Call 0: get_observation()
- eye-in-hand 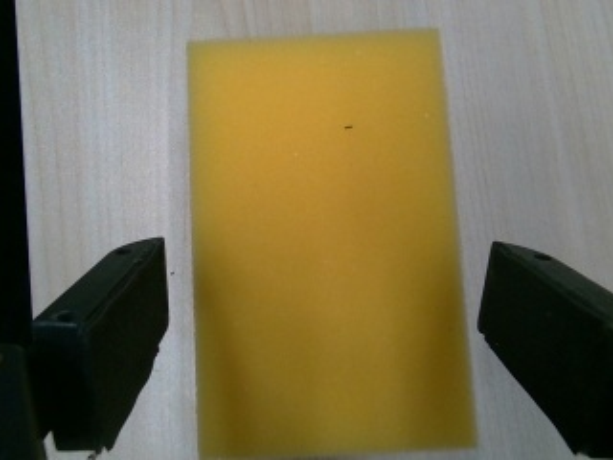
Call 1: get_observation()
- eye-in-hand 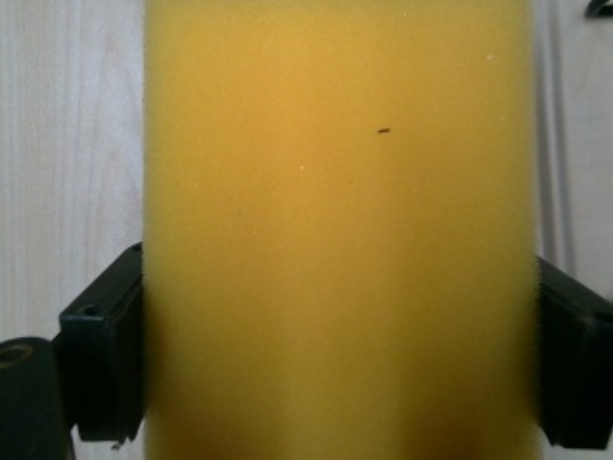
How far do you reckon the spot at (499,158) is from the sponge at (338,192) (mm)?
25
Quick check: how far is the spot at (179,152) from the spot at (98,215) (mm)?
101
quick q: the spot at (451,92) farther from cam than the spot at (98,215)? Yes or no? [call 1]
No.
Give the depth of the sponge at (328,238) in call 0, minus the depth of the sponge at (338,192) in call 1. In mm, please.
46
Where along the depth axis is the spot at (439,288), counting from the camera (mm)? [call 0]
107
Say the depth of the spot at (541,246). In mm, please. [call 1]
155
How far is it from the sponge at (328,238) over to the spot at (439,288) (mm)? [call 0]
31
